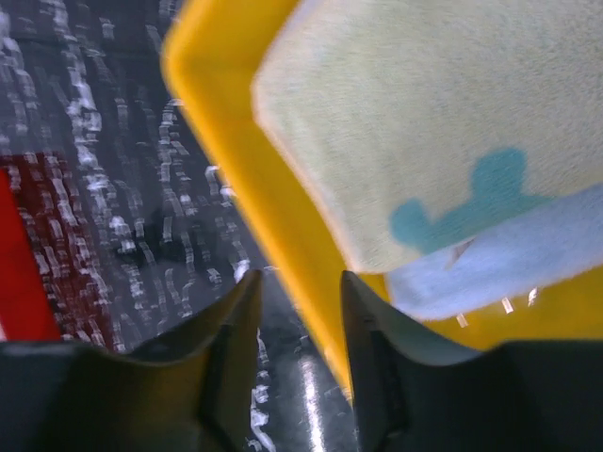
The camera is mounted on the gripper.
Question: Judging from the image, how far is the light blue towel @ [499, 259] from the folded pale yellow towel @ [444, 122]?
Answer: roughly 66 mm

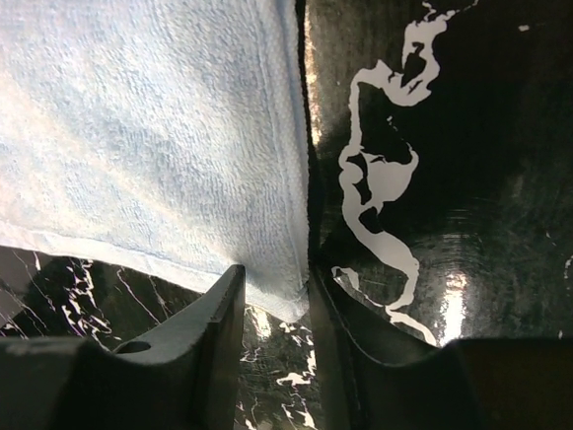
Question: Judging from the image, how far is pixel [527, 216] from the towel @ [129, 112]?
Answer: roughly 130 mm

